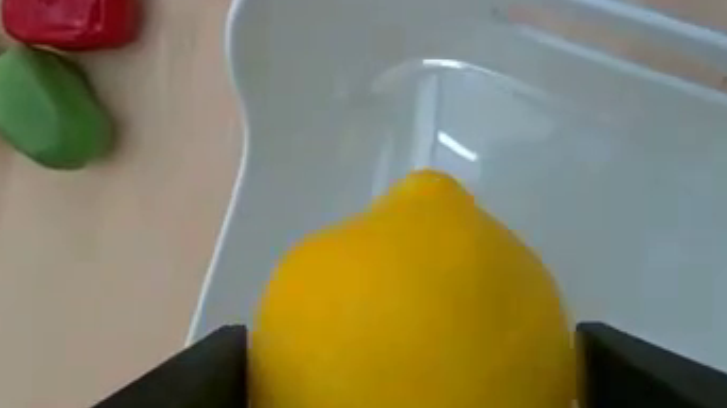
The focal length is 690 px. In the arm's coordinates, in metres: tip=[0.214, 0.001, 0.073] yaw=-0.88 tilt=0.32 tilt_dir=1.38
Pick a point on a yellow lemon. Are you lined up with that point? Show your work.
Yellow lemon: at (415, 385)
Spot straight below the gripper: (407, 365)
Offset right in the image ≈ 0.004 m
Offset up in the image ≈ 0.005 m, ignoring height (the point only appears below the landing spot because of the viewpoint)
Image right, in the arm's axes = (cos(yaw), sin(yaw)) = (cos(-0.88), sin(-0.88)) = (0.637, -0.771)
Image up, in the arm's axes = (-sin(yaw), cos(yaw)) = (0.771, 0.637)
Move = offset right × image right + offset up × image up = 0.004 × (0.637, -0.771) + 0.005 × (0.771, 0.637) = (0.006, 0.000) m
Goal = tip + move = (0.214, 0.001) + (0.006, 0.000) = (0.220, 0.001) m
Length of the move = √(0.006² + 0.000²) = 0.006 m
Lined up (within 0.02 m)? 0.006 < 0.02, so yes
